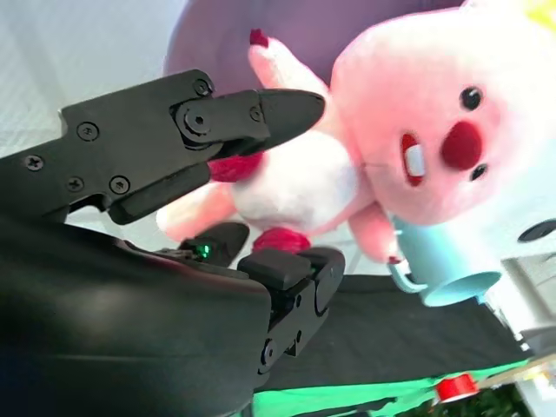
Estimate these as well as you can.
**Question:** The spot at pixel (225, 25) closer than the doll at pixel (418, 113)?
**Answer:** no

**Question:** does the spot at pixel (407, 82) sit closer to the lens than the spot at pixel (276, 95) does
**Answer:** no

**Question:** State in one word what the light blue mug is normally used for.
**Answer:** Drinking

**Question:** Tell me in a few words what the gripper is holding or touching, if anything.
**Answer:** Apparently nothing; its jaws are open near a pink plush toy

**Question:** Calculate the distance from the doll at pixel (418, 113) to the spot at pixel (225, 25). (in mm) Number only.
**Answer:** 116

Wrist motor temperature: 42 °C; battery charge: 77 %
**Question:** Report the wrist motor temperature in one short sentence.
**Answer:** The wrist motor temperature is 42 °C.

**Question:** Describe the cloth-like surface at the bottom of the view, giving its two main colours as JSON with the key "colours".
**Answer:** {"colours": ["black", "green"]}

